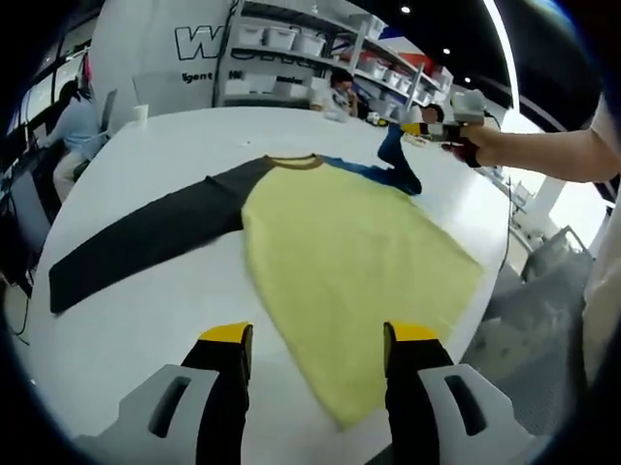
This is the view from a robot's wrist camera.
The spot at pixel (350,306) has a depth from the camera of 0.197 metres.
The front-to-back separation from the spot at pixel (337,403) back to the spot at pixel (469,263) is 0.179 metres.
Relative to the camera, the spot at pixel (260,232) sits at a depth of 0.243 metres.
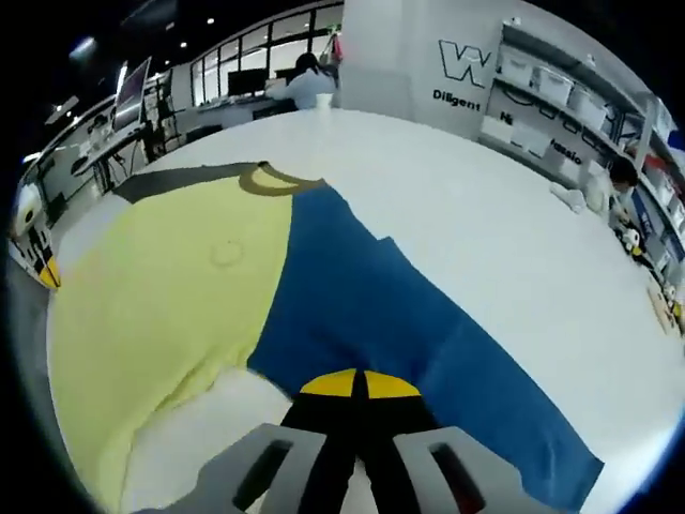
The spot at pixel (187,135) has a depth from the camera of 1.827 metres.
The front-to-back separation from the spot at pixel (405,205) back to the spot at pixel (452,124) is 1.622 metres.
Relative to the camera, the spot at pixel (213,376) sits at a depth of 0.105 metres.
